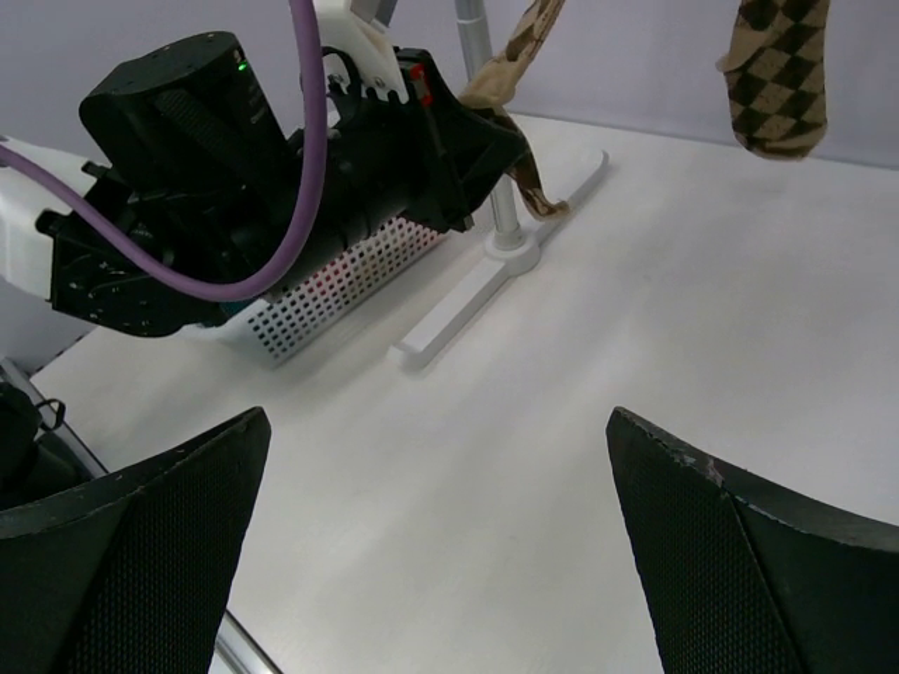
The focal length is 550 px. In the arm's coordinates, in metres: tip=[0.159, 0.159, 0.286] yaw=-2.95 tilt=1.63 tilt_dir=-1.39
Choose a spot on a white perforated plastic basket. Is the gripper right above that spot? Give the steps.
White perforated plastic basket: at (270, 330)
Spot straight below the gripper: (540, 667)
Offset right in the picture ≈ -0.220 m
Offset up in the picture ≈ 0.285 m
Picture right, in the arm's axes = (cos(yaw), sin(yaw)) = (cos(-2.95), sin(-2.95)) = (-0.982, -0.190)
Picture up, in the arm's axes = (-sin(yaw), cos(yaw)) = (0.190, -0.982)
Move = offset right × picture right + offset up × picture up = -0.220 × (-0.982, -0.190) + 0.285 × (0.190, -0.982) = (0.270, -0.238) m
New position = tip + move = (0.159, 0.159) + (0.270, -0.238) = (0.429, -0.079) m
Length of the move = √(0.270² + (-0.238)²) = 0.360 m
Lined up (within 0.02 m)? 0.360 ≥ 0.02, so no
